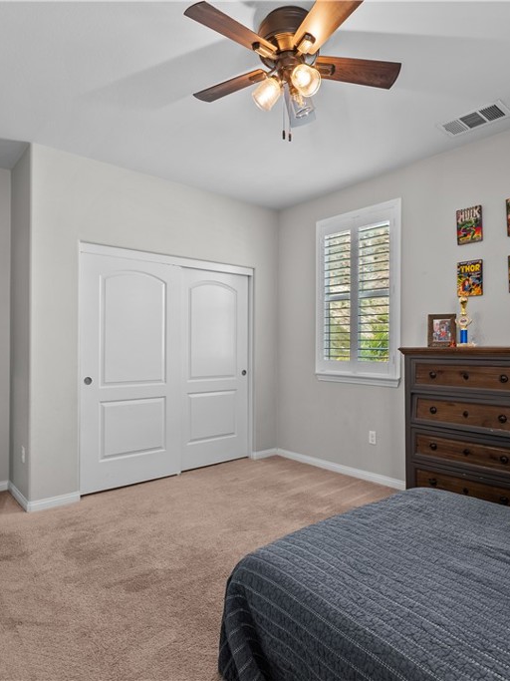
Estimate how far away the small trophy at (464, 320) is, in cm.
288.5
